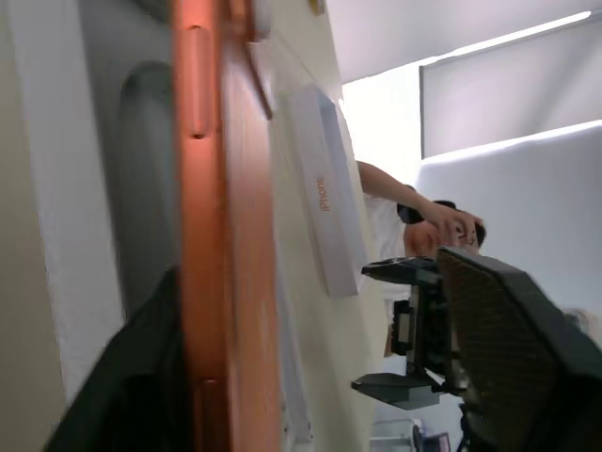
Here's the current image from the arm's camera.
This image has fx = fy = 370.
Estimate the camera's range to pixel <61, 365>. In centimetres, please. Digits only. 8.3
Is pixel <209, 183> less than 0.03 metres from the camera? nope
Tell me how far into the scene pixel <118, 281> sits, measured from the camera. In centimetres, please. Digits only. 9.9
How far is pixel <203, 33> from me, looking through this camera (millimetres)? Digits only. 64
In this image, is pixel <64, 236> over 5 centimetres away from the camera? yep
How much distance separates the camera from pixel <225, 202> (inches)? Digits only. 2.5
